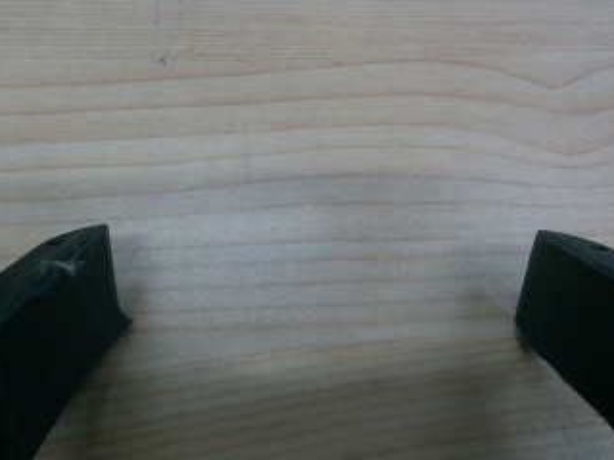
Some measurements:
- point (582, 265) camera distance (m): 0.07
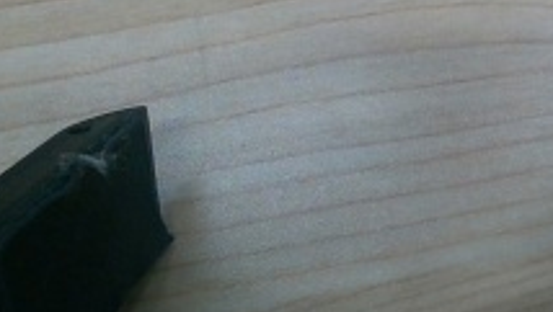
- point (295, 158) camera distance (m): 0.11
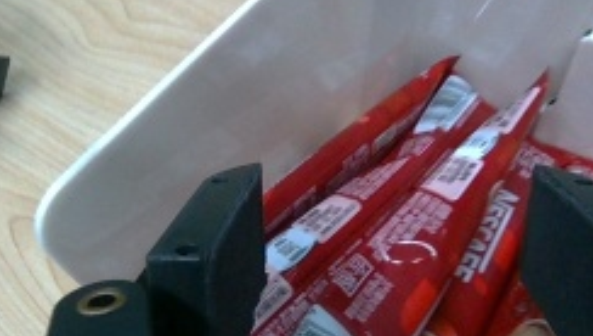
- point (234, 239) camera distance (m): 0.08
